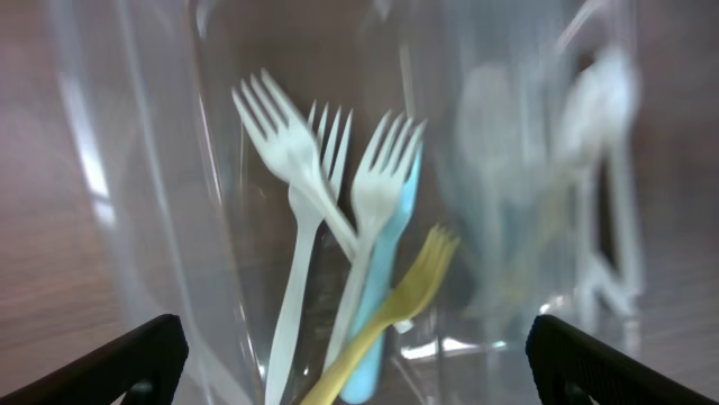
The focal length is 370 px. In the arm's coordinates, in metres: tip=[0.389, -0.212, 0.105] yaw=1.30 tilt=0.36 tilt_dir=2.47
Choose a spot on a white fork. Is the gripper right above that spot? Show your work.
White fork: pixel (380, 178)
Where the gripper would land: (329, 238)
Gap right in the image ≈ 0.028 m
Gap up in the image ≈ 0.033 m
Image right, in the arm's axes = (cos(yaw), sin(yaw)) = (cos(1.30), sin(1.30)) = (0.267, 0.964)
Image up, in the arm's axes = (-sin(yaw), cos(yaw)) = (-0.964, 0.267)
Move = gap right * image right + gap up * image up = 0.028 * (0.267, 0.964) + 0.033 * (-0.964, 0.267) = (-0.024, 0.036) m
Goal = tip + move = (0.389, -0.212) + (-0.024, 0.036) = (0.365, -0.176) m
Distance to move = sqrt((-0.024)^2 + 0.036^2) = 0.043 m
Lined up (within 0.02 m)? 0.043 >= 0.02, so no
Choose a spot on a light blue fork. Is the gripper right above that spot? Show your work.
Light blue fork: pixel (361, 386)
Where the gripper would land: (329, 238)
Gap right in the image ≈ 0.020 m
Gap up in the image ≈ -0.094 m
Image right, in the arm's axes = (cos(yaw), sin(yaw)) = (cos(1.30), sin(1.30)) = (0.267, 0.964)
Image up, in the arm's axes = (-sin(yaw), cos(yaw)) = (-0.964, 0.267)
Move = gap right * image right + gap up * image up = 0.020 * (0.267, 0.964) + (-0.094) * (-0.964, 0.267) = (0.096, -0.006) m
Goal = tip + move = (0.389, -0.212) + (0.096, -0.006) = (0.485, -0.218) m
Distance to move = sqrt(0.096^2 + (-0.006)^2) = 0.096 m
Lined up (within 0.02 m)? 0.096 >= 0.02, so no
